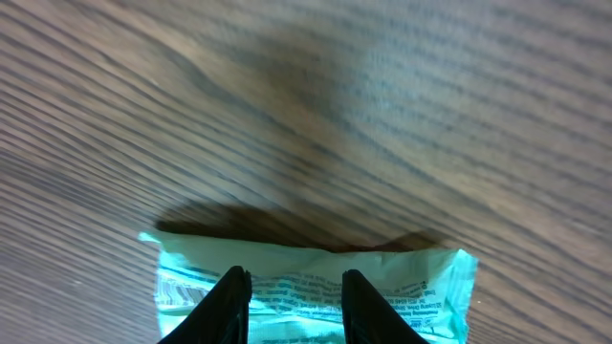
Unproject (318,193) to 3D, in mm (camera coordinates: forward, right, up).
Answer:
(127, 6, -9)

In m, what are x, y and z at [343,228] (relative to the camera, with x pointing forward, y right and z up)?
(0.130, 0.017, -0.024)

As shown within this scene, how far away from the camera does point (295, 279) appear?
0.407ft

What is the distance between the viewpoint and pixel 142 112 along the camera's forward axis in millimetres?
122

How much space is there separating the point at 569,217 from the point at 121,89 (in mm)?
187

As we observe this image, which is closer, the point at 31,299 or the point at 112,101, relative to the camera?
the point at 112,101

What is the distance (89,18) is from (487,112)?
0.154m

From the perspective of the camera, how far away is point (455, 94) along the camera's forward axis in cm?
11.7

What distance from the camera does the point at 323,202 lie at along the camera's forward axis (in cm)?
12.8

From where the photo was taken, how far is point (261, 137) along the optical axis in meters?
0.122

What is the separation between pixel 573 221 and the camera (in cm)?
12.7

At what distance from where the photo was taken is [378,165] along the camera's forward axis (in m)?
0.124

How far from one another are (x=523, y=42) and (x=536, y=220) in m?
0.071

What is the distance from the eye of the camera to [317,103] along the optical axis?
0.391ft

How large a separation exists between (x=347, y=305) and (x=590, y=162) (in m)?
0.115

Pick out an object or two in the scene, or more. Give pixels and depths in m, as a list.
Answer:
- green packet [412,286]: 0.126 m
